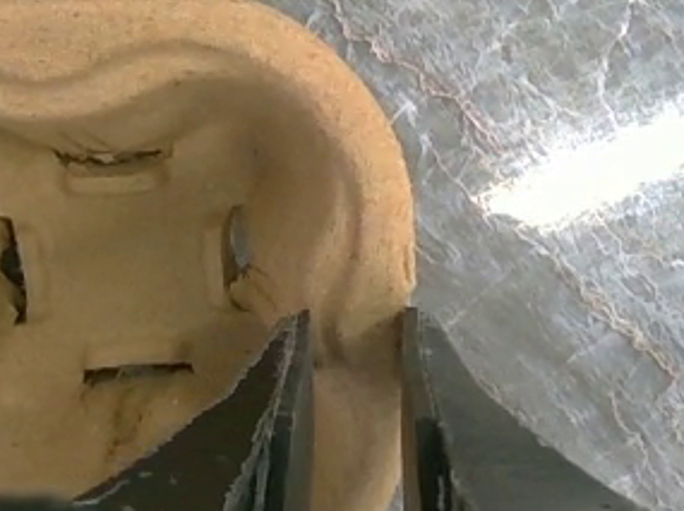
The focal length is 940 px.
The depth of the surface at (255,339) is nineteen centimetres.
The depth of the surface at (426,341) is thirteen centimetres.
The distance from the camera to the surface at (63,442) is nineteen centimetres.
